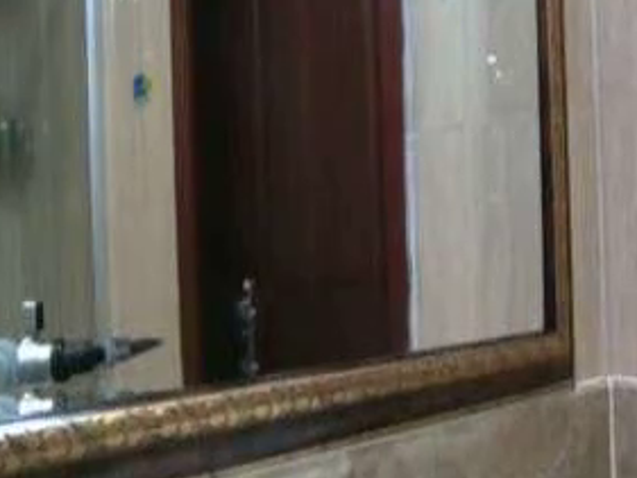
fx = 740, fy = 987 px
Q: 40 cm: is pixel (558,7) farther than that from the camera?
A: Yes
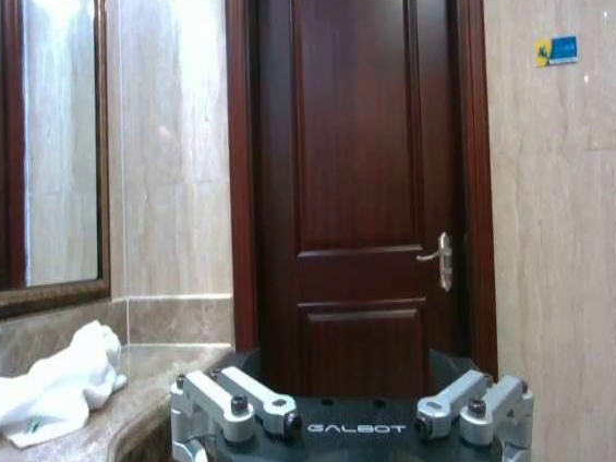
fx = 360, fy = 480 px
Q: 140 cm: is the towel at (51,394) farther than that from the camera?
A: No
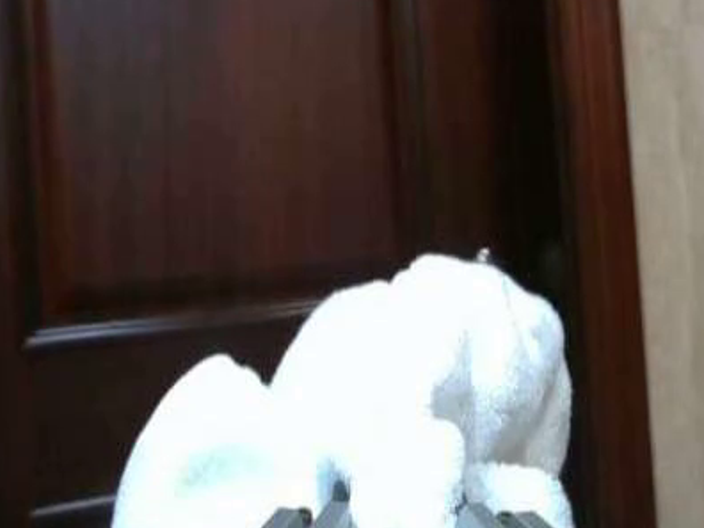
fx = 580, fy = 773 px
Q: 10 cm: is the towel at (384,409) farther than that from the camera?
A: Yes
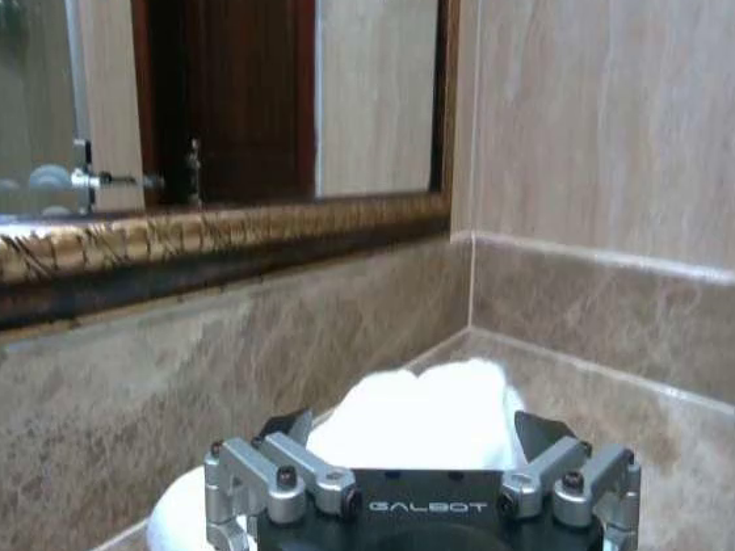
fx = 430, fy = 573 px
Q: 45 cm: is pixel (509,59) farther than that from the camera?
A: Yes
